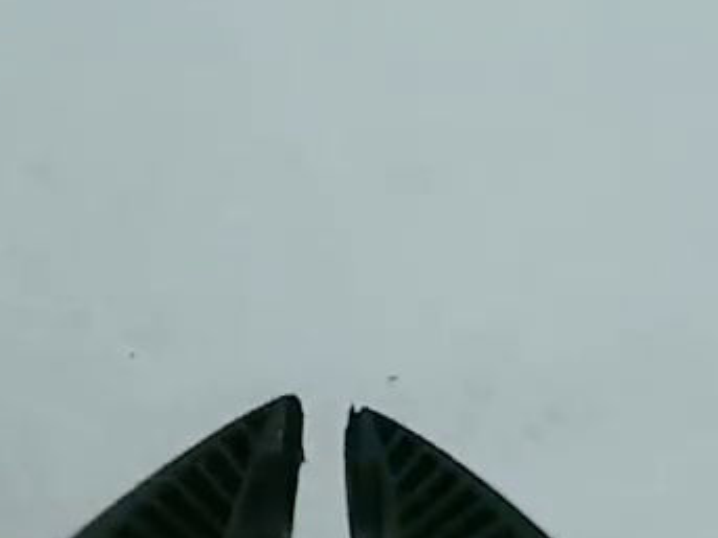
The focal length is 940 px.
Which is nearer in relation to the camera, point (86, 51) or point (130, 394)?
point (130, 394)

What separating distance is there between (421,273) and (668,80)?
165 millimetres

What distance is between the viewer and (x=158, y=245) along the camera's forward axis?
278 millimetres

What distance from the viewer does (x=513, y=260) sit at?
0.982 feet

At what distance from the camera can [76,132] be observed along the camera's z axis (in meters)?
0.307

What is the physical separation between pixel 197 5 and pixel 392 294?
158 millimetres

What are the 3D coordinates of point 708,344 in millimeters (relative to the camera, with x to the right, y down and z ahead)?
(108, 23, 289)

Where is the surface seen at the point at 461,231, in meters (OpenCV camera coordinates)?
(0.033, -0.012, 0.304)

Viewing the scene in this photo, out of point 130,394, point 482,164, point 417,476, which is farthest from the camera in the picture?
point 482,164

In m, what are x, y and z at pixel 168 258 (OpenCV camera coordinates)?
(-0.055, -0.003, 0.276)

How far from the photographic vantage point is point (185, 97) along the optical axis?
329 mm

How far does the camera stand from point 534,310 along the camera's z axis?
0.285 metres

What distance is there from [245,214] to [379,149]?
5.8cm

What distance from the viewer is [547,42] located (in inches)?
15.38

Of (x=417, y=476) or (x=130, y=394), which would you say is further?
(x=130, y=394)

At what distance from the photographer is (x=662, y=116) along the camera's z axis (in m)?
0.369

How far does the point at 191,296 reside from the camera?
267 millimetres

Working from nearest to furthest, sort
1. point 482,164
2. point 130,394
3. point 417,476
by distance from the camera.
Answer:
point 417,476, point 130,394, point 482,164

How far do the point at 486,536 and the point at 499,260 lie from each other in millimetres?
196

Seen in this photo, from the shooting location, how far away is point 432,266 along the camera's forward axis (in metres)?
0.290

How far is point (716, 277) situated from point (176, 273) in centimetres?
17.4

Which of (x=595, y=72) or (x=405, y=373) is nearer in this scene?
(x=405, y=373)

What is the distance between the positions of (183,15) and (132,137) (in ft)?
0.246
